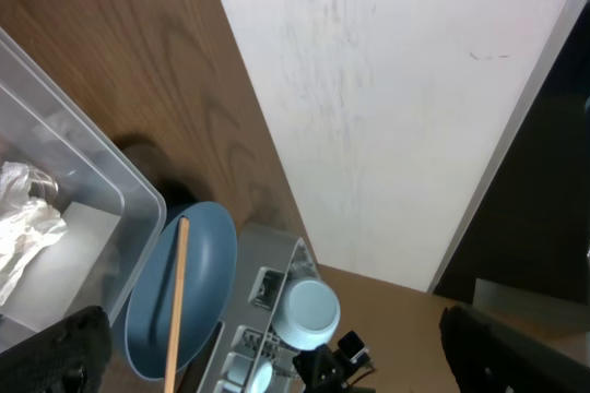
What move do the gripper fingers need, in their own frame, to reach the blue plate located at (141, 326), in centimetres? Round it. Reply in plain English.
Should be 15 cm left, 24 cm down and 23 cm forward.

